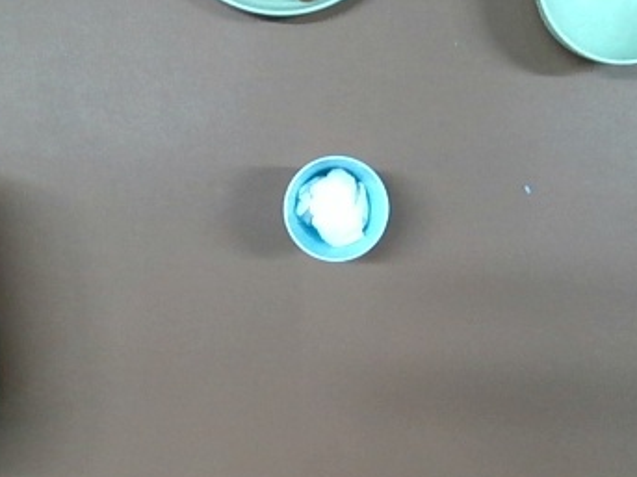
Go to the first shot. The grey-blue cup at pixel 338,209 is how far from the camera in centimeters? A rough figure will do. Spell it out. Fifty-nine centimetres.
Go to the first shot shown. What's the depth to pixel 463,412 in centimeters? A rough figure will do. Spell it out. Sixty-three centimetres.
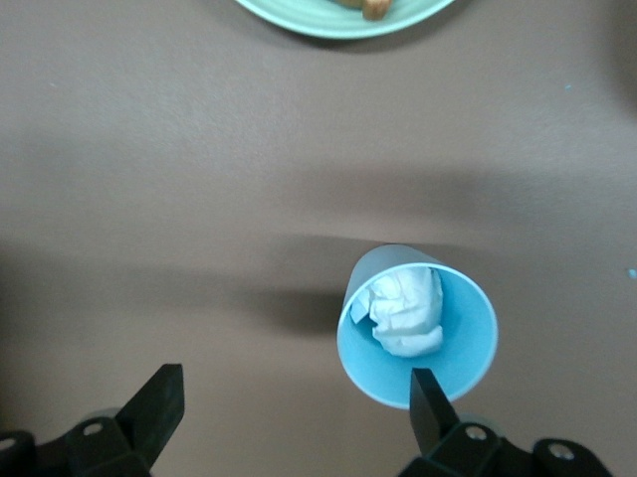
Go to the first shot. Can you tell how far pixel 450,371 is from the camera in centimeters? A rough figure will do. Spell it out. Sixty-three centimetres.
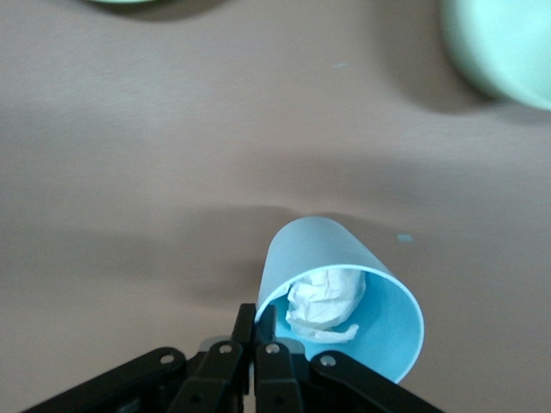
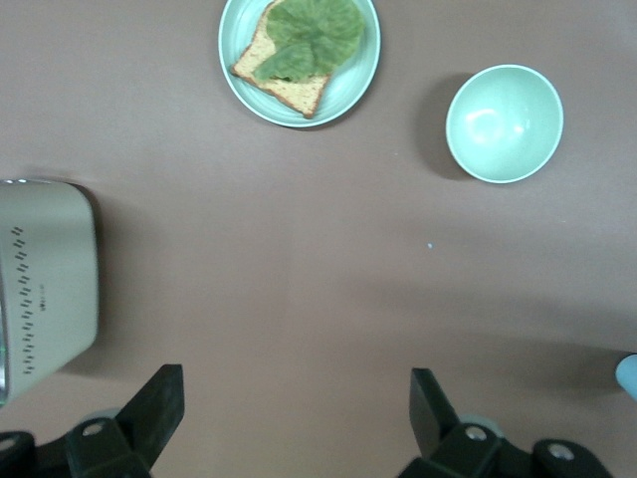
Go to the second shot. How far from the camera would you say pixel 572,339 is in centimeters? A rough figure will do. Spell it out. Twenty-seven centimetres.
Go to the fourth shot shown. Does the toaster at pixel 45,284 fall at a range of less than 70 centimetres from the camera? Yes.
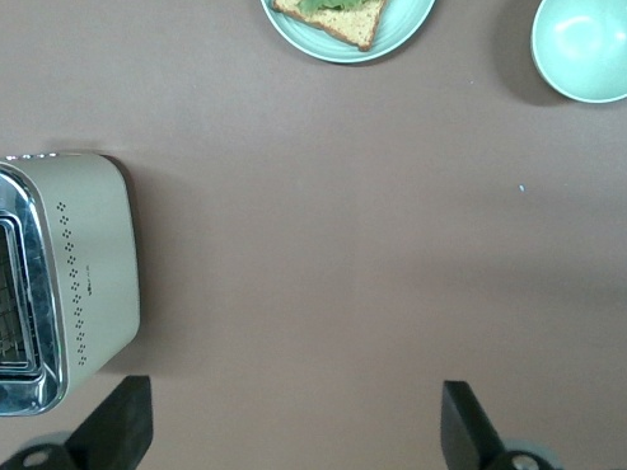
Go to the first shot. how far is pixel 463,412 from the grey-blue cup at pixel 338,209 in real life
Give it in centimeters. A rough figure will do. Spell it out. Twenty-two centimetres.
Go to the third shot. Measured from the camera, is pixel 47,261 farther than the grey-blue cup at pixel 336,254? Yes.
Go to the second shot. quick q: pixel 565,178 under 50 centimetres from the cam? Yes.
